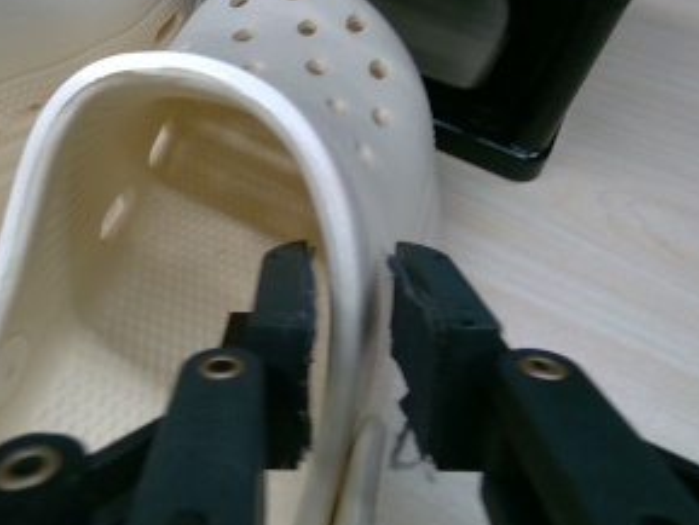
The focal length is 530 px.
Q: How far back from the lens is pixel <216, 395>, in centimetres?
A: 6.3
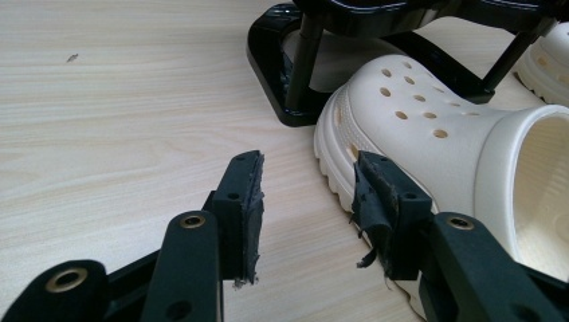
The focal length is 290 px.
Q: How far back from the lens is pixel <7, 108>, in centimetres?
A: 22.0
